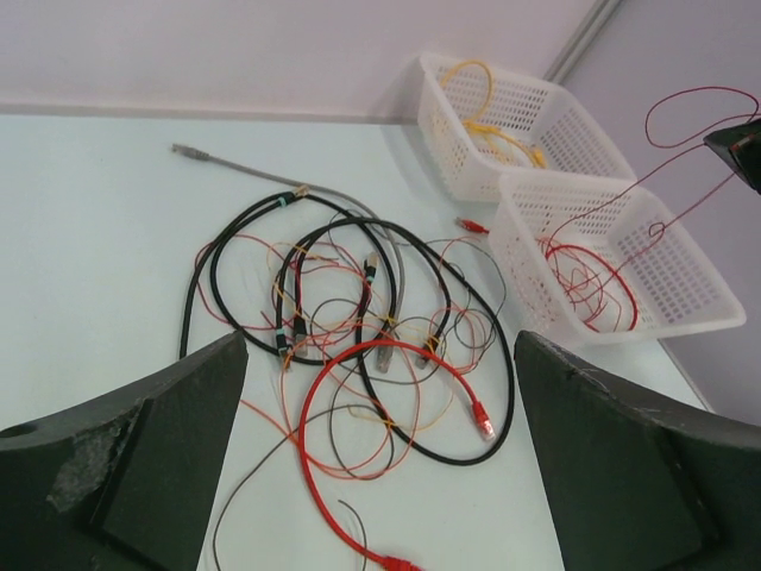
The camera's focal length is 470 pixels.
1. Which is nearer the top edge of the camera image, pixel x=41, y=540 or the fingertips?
the fingertips
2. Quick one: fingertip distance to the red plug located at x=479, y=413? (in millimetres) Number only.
397
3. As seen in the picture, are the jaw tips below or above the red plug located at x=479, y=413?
above
